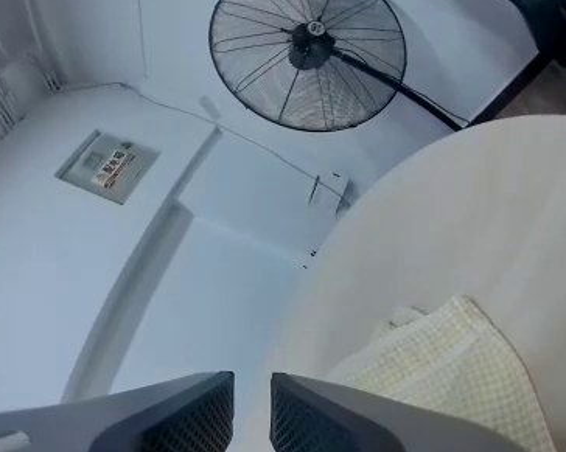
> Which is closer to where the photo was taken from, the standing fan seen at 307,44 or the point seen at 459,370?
Looking at the standing fan seen at 307,44 and the point seen at 459,370, the camera sits closer to the point seen at 459,370.
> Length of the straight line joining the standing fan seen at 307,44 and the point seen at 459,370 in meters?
Going straight from the standing fan seen at 307,44 to the point seen at 459,370 covers 1.05m.
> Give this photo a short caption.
Gripper over a table with checked cloth
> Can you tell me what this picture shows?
It is a tilted view of a white-walled room, with a gripper's dark jaws in front of a pale surface that has a light checked cloth on it, and a black fan beyond.
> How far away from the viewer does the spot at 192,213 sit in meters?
The spot at 192,213 is at a depth of 1.32m.
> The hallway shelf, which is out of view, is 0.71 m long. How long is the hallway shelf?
The hallway shelf is 0.71 m long.
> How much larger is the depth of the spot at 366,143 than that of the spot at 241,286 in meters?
The front-to-back separation from the spot at 241,286 back to the spot at 366,143 is 0.22m.
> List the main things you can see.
Black fan, checked cloth, pale table, white walls, grey wall panel, gripper jaws
